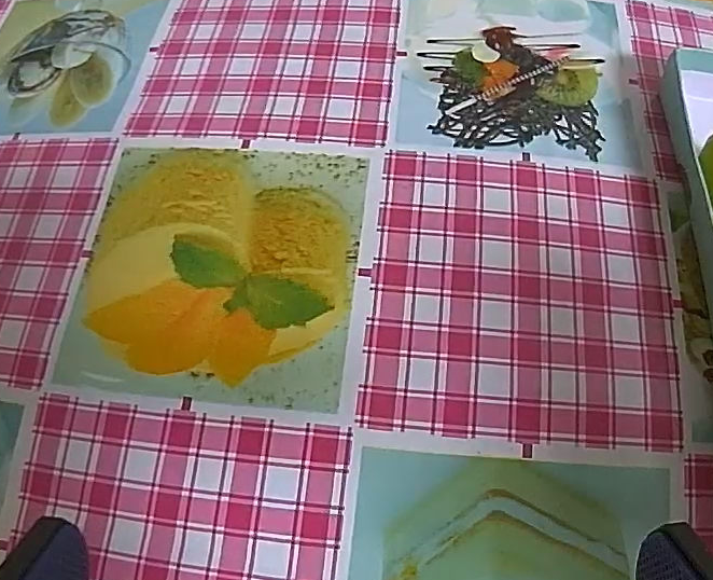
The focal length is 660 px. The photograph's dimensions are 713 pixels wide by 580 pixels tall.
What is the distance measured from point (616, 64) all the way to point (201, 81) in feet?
0.677

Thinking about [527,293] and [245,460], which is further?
[527,293]

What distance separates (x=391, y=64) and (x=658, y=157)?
0.436 feet

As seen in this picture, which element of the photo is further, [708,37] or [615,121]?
[708,37]

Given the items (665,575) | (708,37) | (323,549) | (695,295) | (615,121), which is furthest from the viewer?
(708,37)

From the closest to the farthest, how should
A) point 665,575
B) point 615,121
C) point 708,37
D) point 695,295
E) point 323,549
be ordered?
point 665,575 → point 323,549 → point 695,295 → point 615,121 → point 708,37

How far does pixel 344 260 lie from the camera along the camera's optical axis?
0.256m

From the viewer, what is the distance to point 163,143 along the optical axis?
28.5 centimetres

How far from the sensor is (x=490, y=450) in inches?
8.63

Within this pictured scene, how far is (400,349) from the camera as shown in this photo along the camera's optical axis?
0.238 meters

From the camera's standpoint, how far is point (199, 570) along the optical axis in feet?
0.660

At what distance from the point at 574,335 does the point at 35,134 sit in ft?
0.867

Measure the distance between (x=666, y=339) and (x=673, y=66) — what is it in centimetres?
12.7

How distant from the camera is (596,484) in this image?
21.2 centimetres

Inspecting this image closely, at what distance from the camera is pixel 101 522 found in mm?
210

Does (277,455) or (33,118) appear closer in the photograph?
(277,455)

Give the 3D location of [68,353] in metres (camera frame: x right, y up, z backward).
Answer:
(-0.112, -0.024, -0.240)

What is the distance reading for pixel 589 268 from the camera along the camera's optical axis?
252 mm

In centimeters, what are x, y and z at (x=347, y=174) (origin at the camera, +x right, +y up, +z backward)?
(-0.4, 4.9, -27.5)

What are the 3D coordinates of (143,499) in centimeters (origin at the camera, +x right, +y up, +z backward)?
(-7.4, -7.2, -21.4)

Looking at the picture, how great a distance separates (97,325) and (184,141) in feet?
0.303

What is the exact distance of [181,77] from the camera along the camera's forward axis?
30.7cm
